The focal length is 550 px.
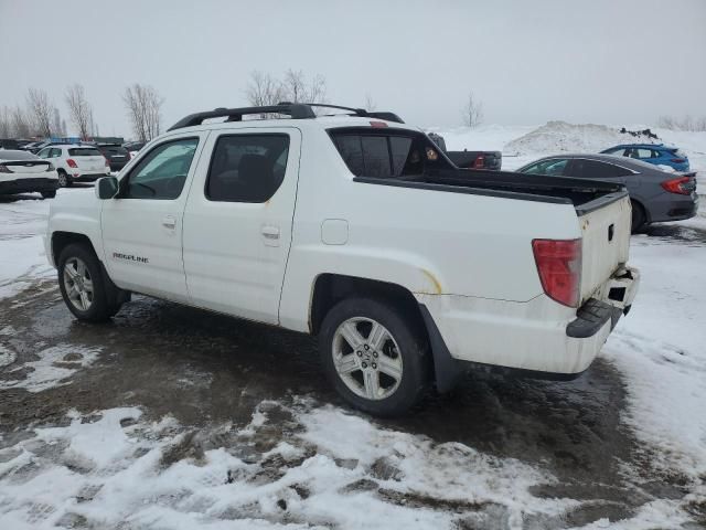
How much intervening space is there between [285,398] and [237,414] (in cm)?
37

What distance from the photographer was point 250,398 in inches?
147

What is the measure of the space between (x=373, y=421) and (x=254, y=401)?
32.9 inches

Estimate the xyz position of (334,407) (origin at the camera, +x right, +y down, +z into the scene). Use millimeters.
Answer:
(-119, 934, 3607)

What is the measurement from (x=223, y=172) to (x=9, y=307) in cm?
351

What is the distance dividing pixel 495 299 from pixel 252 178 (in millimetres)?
1903

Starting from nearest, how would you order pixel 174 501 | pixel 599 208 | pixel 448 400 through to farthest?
pixel 174 501
pixel 599 208
pixel 448 400

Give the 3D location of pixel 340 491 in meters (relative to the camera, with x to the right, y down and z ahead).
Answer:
(-0.06, 1.13, 2.74)

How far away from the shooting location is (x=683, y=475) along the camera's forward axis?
9.45 ft

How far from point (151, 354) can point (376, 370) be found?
2.11 metres

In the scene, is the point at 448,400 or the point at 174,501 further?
the point at 448,400

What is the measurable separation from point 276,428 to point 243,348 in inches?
57.3

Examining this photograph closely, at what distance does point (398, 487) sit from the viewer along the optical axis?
109 inches

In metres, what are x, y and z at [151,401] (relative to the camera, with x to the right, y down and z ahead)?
(-1.35, 0.91, 3.70)

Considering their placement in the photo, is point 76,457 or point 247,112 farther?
point 247,112

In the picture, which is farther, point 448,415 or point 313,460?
point 448,415

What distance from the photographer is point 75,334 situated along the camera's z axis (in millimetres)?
5016

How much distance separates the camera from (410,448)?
3113 mm

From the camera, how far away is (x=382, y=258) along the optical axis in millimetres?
3123

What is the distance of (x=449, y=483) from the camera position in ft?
9.23

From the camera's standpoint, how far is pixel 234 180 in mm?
3936

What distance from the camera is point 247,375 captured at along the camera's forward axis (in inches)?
162

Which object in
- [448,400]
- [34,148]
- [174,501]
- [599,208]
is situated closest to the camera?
[174,501]
